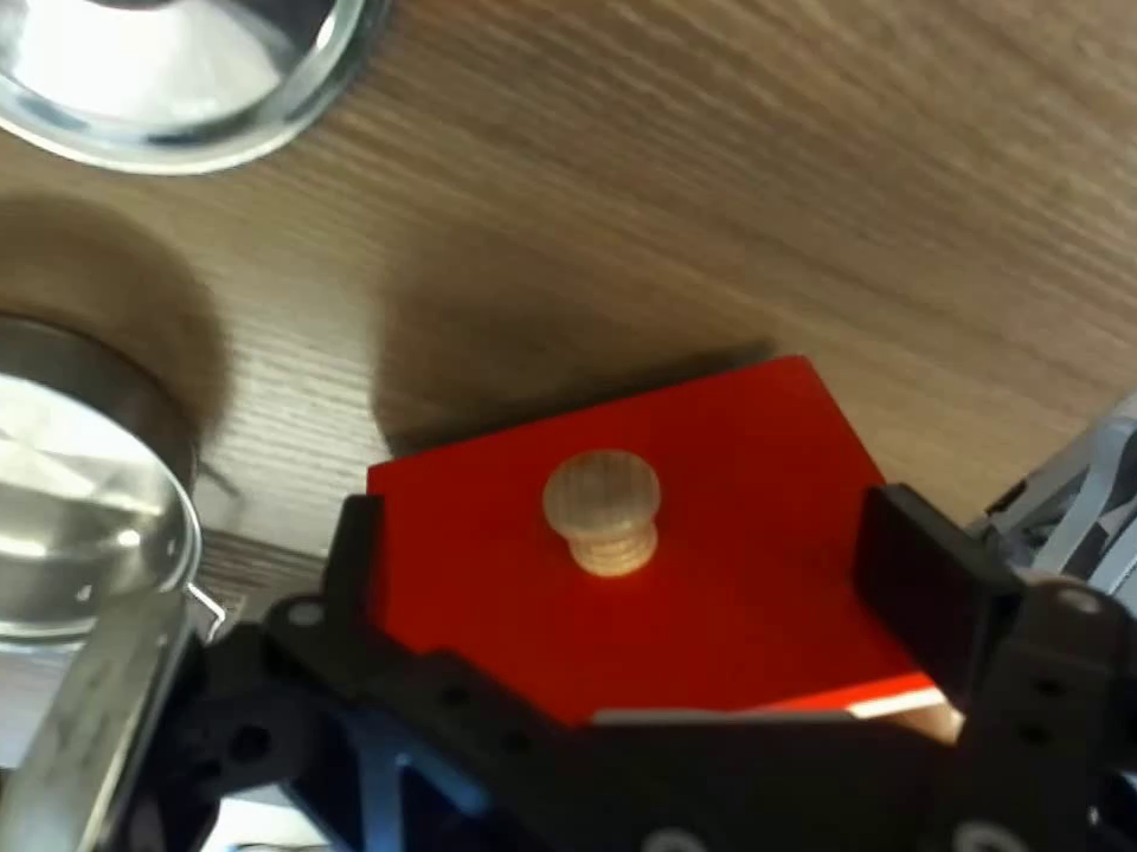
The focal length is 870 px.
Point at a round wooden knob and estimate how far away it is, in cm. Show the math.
Location: (601, 504)
Edge pixels: (602, 449), (602, 576)
Apparent size = 576 - 449 = 127 px
True size ≈ 2.8 cm
Depth = focal length · true size / apparent size = 870 · 2.8 / 127 = 19.2 cm
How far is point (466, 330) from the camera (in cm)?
21.5
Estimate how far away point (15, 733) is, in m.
0.328
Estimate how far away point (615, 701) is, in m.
0.159
